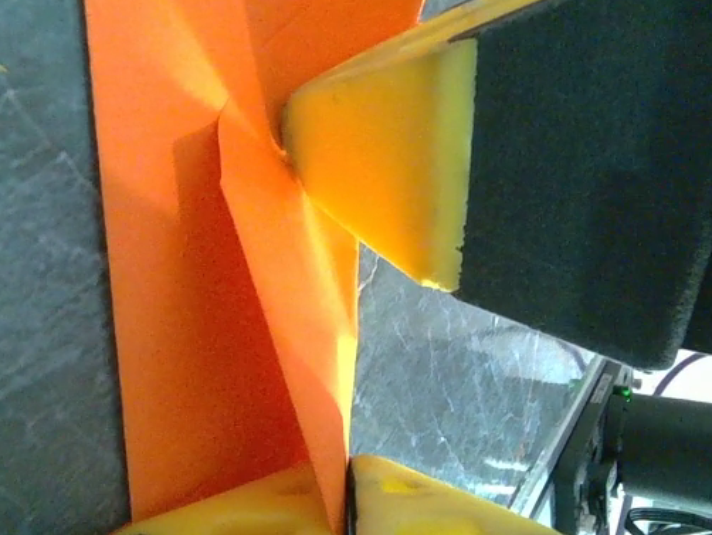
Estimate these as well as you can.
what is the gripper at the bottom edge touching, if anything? its yellow fingers are touching the orange paper.
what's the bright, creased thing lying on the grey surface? a folded piece of orange paper
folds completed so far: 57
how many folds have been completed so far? 57 folds
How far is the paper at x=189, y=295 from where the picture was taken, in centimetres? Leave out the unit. 7.9
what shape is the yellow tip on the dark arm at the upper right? a tapered wedge with a rounded end
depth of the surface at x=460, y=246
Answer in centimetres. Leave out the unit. 7.8
